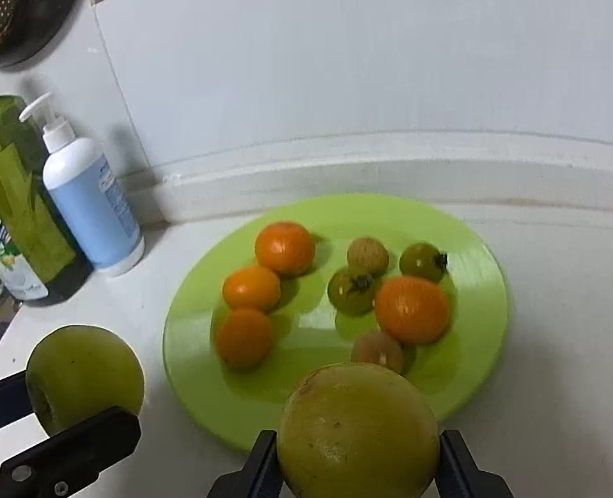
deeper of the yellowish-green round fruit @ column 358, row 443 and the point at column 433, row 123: point at column 433, row 123
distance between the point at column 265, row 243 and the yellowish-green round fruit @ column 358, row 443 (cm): 19.7
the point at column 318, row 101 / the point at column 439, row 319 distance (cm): 21.1
